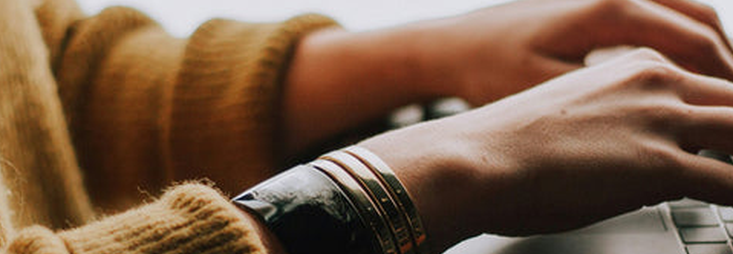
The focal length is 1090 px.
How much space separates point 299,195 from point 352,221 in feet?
0.10

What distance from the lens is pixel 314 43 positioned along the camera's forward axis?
822 millimetres

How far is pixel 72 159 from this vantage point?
778 mm

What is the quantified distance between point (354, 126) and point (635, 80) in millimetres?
247

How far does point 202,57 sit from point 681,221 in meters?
0.38

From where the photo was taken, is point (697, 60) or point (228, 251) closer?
point (228, 251)

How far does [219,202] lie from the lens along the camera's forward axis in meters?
0.50

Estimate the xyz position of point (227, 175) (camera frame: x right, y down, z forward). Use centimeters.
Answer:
(-10, 4, 79)

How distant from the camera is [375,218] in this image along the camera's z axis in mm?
527

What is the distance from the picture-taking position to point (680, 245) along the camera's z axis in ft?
1.93

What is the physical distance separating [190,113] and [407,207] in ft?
1.00

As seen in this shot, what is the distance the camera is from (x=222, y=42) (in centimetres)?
83

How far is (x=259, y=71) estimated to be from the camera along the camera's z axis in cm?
79

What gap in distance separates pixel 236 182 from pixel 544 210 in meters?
0.29

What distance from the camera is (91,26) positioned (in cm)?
86

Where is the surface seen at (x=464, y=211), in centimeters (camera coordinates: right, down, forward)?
(5, 4, 55)

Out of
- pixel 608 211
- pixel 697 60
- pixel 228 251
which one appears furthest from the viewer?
pixel 697 60

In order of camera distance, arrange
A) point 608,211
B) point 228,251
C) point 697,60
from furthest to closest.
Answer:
point 697,60, point 608,211, point 228,251

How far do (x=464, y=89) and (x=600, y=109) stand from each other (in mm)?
191

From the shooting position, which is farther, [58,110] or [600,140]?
[58,110]

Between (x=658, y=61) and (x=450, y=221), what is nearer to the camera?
(x=450, y=221)

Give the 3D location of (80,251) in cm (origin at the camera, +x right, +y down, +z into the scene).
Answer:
(-13, 6, 49)

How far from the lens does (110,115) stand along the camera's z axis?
0.83 m
